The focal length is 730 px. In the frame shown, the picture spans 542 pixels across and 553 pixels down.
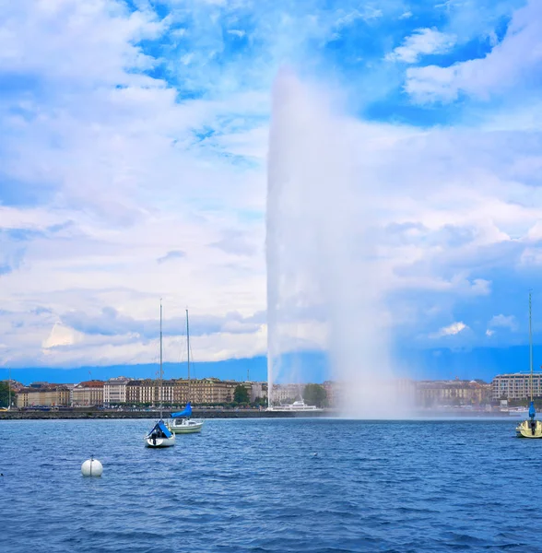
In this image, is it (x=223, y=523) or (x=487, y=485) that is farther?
(x=487, y=485)

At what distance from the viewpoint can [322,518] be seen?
2419 centimetres

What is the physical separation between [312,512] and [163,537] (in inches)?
234

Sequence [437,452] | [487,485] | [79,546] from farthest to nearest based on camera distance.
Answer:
1. [437,452]
2. [487,485]
3. [79,546]

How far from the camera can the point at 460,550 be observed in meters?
19.5

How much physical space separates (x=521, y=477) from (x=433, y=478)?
173 inches

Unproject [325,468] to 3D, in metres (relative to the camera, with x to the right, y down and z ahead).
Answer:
(2.93, 10.28, 39.00)

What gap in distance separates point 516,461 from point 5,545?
1302 inches

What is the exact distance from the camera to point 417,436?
70.0 m

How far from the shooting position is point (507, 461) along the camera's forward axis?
44281 millimetres

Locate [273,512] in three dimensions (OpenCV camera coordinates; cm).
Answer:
(8, 815, 2512)

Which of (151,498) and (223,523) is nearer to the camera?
(223,523)

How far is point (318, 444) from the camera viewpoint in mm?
57094

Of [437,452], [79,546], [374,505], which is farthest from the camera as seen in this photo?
[437,452]

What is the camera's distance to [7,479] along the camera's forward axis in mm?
35438

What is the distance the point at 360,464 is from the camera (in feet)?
136

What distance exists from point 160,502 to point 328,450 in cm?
2492

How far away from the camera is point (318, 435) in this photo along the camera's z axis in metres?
70.6

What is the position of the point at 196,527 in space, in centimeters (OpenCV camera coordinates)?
(-234, 792, 2298)

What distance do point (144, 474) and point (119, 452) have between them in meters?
15.7

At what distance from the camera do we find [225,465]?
42094mm

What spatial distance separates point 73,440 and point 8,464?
26.6 m

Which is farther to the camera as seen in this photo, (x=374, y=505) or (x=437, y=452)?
(x=437, y=452)
